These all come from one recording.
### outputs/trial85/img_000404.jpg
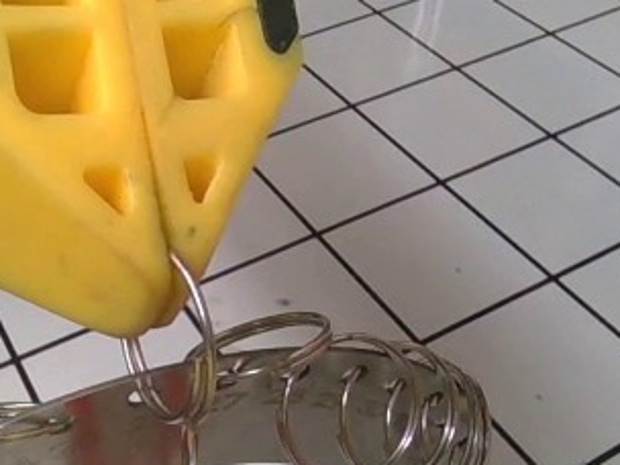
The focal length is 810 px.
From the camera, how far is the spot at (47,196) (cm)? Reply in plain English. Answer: I'd say 8.7 centimeters.
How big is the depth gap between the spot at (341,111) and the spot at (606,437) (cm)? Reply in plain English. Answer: by 18.5 centimeters
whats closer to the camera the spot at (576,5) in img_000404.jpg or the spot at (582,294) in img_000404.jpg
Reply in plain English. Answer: Should be the spot at (582,294) in img_000404.jpg.
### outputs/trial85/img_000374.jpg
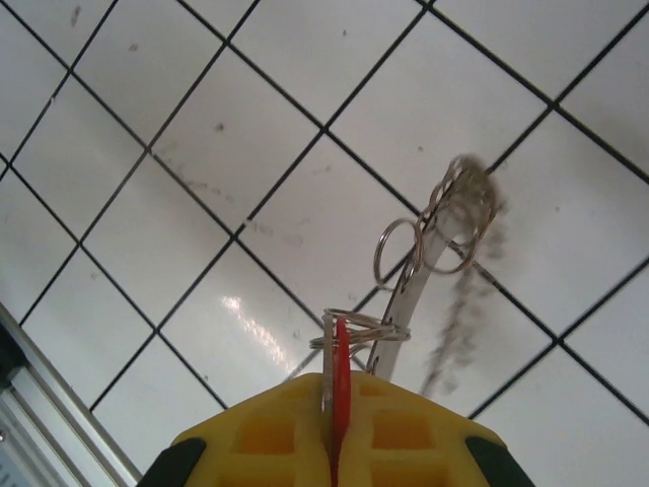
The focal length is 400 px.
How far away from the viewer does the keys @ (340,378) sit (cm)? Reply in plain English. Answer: Its depth is about 6.8 centimeters.
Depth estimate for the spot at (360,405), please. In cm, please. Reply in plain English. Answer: About 7.2 centimeters.
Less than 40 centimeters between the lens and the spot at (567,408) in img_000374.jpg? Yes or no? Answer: yes
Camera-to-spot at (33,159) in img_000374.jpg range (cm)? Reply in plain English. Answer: Looks like 33.8 centimeters.
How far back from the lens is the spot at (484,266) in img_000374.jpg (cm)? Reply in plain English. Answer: Estimated at 25.0 centimeters.
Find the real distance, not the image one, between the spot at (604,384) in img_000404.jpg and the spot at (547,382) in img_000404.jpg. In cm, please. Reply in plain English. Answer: 3.0 centimeters or so.
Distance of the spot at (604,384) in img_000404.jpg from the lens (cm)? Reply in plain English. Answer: Depth: 45.2 centimeters.
